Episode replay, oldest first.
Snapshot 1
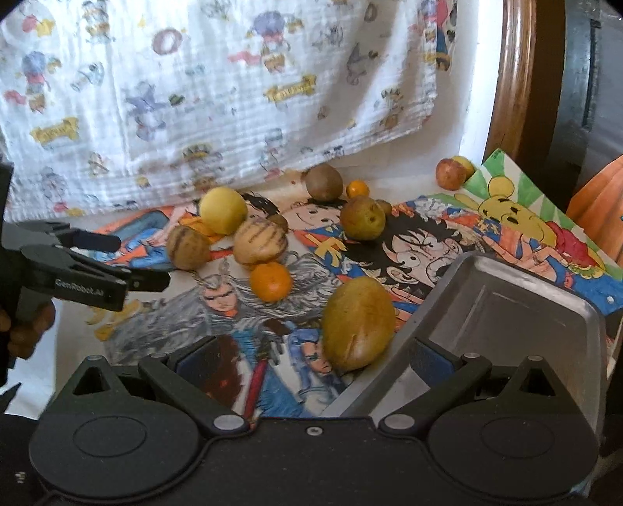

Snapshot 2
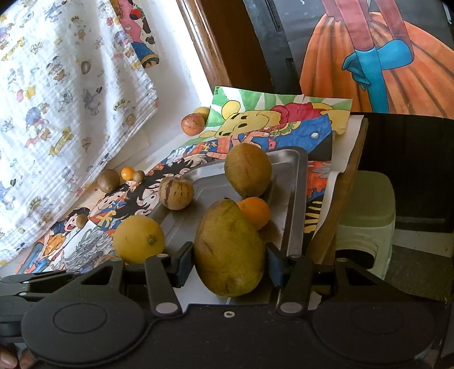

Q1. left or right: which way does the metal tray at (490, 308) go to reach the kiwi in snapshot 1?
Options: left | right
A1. left

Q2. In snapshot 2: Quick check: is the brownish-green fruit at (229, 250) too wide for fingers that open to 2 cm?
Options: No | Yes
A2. Yes

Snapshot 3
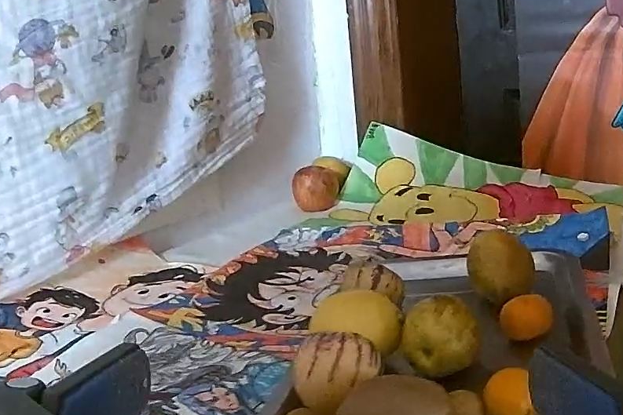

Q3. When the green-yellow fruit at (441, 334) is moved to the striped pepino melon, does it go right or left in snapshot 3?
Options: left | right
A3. left

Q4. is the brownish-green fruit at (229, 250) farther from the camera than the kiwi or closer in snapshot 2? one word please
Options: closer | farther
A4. closer

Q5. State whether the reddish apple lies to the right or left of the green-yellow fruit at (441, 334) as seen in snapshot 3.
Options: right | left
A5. left

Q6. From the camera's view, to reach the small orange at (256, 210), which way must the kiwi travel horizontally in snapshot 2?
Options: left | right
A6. right

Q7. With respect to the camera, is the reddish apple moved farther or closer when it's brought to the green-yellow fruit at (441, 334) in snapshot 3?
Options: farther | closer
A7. closer

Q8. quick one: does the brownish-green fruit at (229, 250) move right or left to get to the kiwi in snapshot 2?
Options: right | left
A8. left

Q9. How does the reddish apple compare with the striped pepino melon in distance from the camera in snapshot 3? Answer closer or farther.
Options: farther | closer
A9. farther

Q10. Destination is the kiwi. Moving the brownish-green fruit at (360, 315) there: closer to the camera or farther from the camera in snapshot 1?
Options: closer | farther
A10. farther

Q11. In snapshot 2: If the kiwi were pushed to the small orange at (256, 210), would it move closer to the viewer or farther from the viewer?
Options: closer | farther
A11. closer

